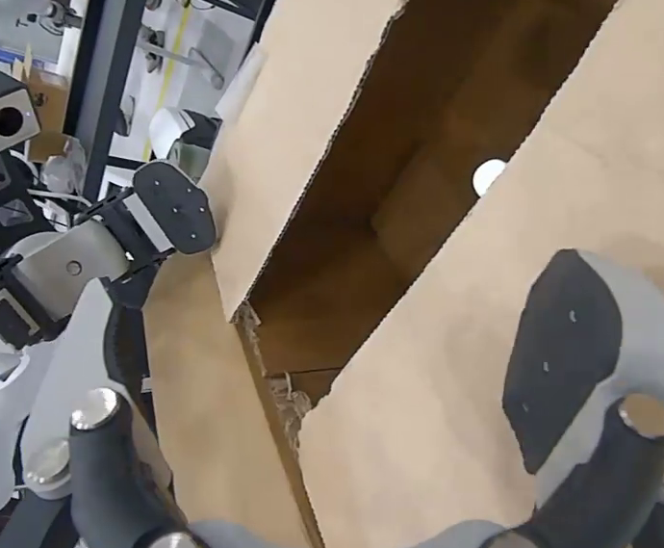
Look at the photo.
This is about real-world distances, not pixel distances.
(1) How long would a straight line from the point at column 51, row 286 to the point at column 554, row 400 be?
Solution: Best guess: 11 in.
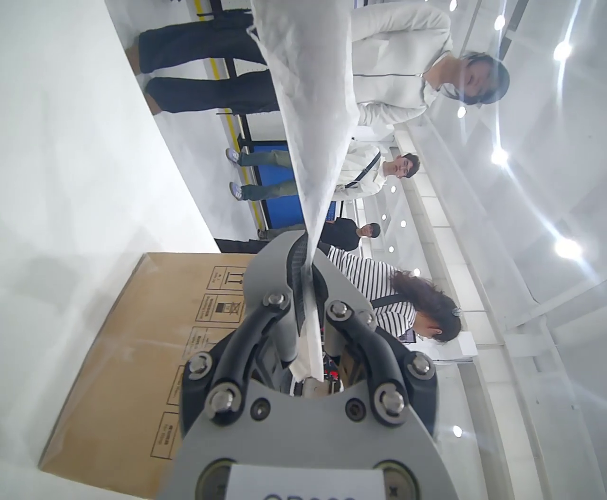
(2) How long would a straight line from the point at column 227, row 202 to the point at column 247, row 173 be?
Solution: Best guess: 24 in.
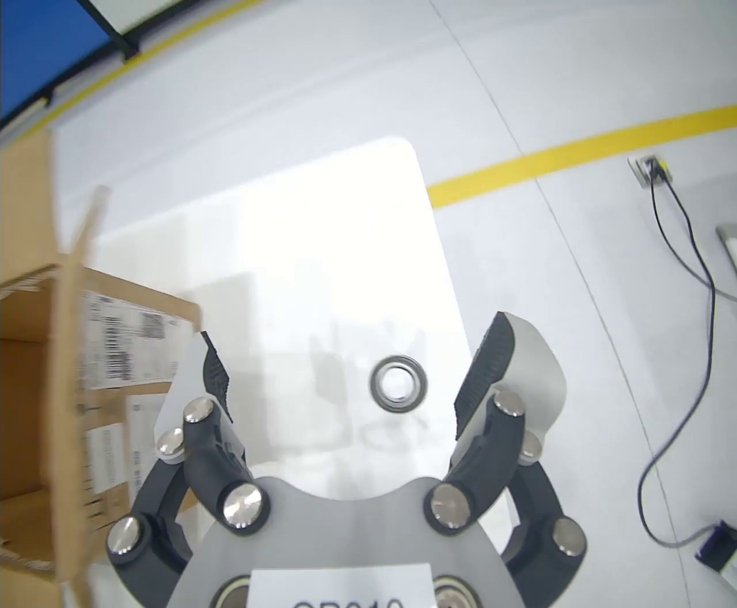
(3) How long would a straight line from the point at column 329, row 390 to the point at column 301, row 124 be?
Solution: Best guess: 53 in.
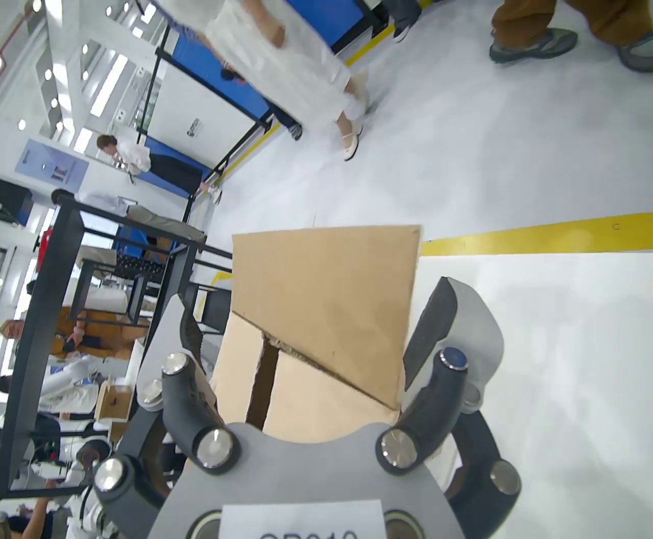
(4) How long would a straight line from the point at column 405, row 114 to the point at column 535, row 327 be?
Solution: Best guess: 57 in.
